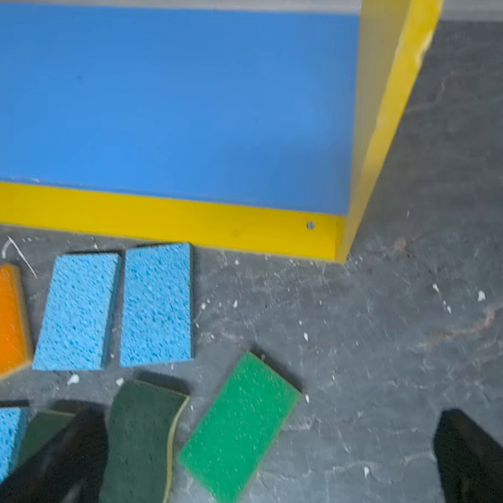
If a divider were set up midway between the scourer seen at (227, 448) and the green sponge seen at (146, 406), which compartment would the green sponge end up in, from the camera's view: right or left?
Left
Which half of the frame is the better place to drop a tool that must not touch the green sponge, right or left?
Right
